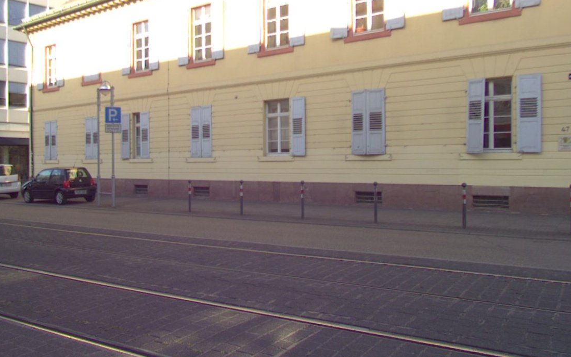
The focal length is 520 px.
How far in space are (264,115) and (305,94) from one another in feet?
6.11

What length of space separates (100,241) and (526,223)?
32.0ft

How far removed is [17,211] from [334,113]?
11767mm

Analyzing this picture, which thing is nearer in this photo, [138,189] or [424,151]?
[424,151]

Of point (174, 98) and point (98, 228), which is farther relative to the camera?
point (174, 98)

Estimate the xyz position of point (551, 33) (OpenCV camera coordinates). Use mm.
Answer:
(6787, -3673, 14521)

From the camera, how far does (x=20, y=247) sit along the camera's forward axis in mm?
8469

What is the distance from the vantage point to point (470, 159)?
15617 millimetres

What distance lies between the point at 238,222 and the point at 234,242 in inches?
185

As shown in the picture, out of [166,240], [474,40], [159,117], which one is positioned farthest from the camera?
[159,117]

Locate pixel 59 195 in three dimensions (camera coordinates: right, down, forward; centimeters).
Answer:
(-884, 67, 1928)

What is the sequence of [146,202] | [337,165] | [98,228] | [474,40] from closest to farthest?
[98,228] < [474,40] < [337,165] < [146,202]

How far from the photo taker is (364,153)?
56.1ft

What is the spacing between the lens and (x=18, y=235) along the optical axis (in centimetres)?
1020

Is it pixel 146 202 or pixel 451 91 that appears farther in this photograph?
pixel 146 202

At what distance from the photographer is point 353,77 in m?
17.3

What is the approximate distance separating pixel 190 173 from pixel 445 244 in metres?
13.0

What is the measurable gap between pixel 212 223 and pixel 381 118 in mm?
6516

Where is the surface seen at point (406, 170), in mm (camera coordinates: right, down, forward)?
(3618, -250, 16539)

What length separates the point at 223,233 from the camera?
1140cm

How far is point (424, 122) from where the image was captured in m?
16.2

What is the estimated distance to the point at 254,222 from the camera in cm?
1395

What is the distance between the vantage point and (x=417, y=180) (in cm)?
1638
